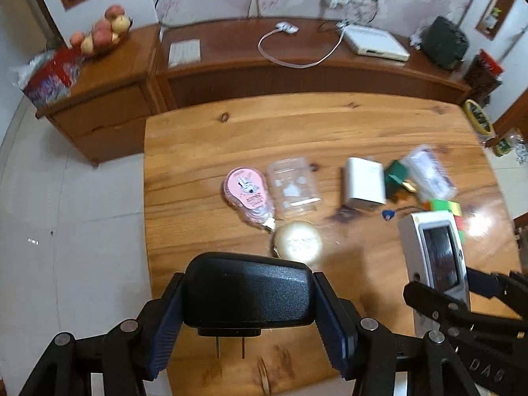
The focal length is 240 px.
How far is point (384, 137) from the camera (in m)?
0.304
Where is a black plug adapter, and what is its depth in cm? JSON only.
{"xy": [248, 291], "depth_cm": 9.1}
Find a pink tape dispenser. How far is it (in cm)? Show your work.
Location: (246, 192)
Opposite edges: (237, 168), (257, 226)
Span in pixels = sqrt((257 - 237)^2 + (226 - 168)^2) = 61 px
Actual span: about 6.8 cm
Distance from the camera = focal length * actual span / span in pixels = 240 * 6.8 / 61 = 26.8 cm
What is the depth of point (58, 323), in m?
0.770
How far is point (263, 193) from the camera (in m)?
0.255
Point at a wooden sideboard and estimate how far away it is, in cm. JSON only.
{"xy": [286, 58], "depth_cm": 75.8}
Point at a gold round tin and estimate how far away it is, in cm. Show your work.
Location: (300, 246)
Opposite edges: (272, 235), (322, 246)
Span in pixels = sqrt((322 - 272)^2 + (246 - 235)^2) = 51 px
Actual span: about 5.2 cm
Distance from the camera = focal length * actual span / span in pixels = 240 * 5.2 / 51 = 24.5 cm
